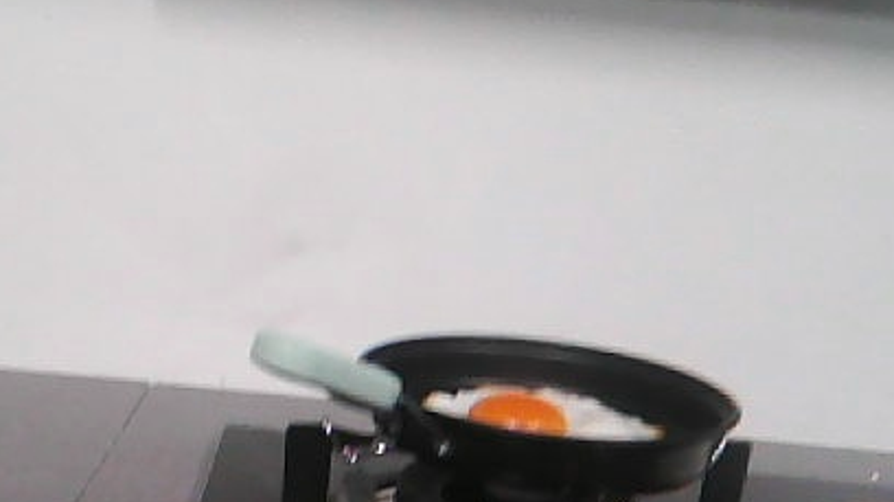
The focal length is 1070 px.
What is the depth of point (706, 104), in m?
0.696
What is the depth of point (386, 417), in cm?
44.5
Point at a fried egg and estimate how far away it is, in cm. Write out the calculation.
Location: (544, 411)
Opposite edges: (424, 399), (642, 420)
Apparent size = √((642 - 424)² + (420 - 399)²) = 219 px
Actual size ≈ 9.7 cm
Depth = focal length · actual size / apparent size = 1070 · 9.7 / 219 = 47.4 cm
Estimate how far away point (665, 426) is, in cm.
49.1
